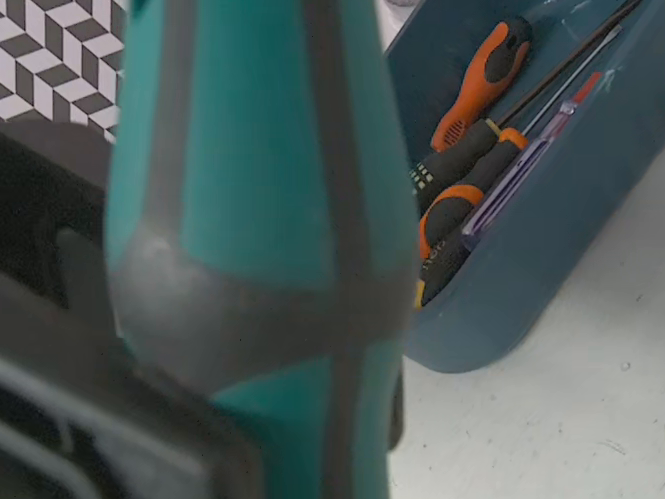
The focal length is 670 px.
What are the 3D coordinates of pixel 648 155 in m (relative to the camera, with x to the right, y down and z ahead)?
(0.132, -0.036, 0.305)

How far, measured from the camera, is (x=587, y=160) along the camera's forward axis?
0.28m

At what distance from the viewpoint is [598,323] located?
291mm

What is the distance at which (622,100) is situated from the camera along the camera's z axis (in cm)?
27.9

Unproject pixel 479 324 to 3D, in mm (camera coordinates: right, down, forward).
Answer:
(60, 31, 288)

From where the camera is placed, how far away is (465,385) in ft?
1.04

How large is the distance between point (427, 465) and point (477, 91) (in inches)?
7.60

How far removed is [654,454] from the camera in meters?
0.25

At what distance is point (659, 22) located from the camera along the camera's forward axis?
0.896 feet

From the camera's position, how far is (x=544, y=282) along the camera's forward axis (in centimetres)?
29.8

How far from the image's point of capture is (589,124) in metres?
0.27

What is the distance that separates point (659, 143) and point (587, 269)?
2.24 inches

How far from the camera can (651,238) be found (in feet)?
0.97

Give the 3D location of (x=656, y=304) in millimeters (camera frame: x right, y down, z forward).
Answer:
(126, 22, 280)
